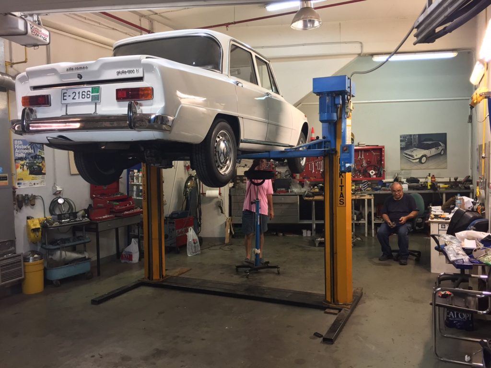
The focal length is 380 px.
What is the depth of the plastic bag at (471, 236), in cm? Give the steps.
Edges: (455, 234), (490, 234)
Actual size ≈ 33.5 cm
Size in the image = 490 - 455 = 35 px
Distance = focal length × actual size / size in the image = 380 × 33.5 / 35 = 363.7 cm
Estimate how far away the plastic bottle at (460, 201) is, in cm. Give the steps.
Edges: (459, 193), (459, 208)
Actual size ≈ 22.3 cm
Size in the image = 208 - 193 = 15 px
Distance = focal length × actual size / size in the image = 380 × 22.3 / 15 = 564.9 cm
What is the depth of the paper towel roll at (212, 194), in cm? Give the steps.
Edges: (205, 193), (220, 193)
Actual size ≈ 31.3 cm
Size in the image = 220 - 205 = 15 px
Distance = focal length × actual size / size in the image = 380 × 31.3 / 15 = 792.9 cm
